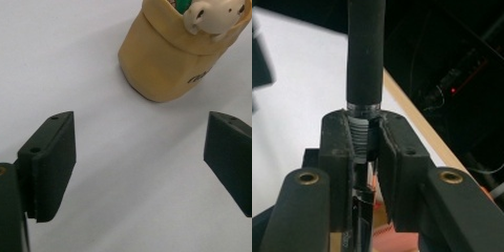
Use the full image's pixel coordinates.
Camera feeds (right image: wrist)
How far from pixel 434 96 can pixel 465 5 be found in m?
0.676

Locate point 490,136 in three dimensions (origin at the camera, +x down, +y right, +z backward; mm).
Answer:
(62, 636, -1737)

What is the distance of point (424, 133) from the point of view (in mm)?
542

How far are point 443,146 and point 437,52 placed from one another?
1.009 meters

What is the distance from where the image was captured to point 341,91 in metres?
0.426

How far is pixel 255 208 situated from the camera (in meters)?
0.212

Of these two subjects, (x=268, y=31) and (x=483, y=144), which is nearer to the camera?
(x=268, y=31)

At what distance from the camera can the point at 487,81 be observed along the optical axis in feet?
5.815

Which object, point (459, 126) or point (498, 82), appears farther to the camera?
point (459, 126)

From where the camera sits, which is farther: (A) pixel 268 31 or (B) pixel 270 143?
(A) pixel 268 31

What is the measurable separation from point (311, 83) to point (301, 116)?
0.261 ft

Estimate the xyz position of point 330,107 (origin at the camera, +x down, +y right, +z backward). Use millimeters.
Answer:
(-26, -65, -378)

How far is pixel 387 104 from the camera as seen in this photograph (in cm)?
49.3

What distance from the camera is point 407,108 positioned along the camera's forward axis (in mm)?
575

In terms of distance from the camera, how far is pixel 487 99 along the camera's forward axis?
175.2 centimetres

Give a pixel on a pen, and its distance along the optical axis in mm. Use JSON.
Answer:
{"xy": [367, 47], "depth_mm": 81}

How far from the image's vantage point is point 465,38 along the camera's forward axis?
3.862ft

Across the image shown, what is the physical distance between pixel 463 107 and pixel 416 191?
187.3 centimetres
